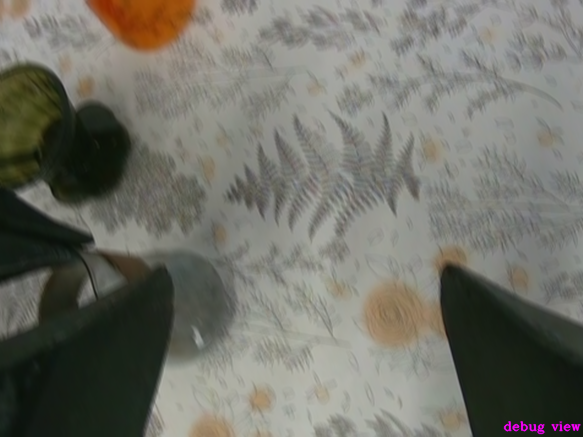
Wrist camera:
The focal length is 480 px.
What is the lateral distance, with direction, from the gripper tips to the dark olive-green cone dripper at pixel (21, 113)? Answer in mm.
245 left
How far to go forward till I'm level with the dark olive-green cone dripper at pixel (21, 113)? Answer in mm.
250
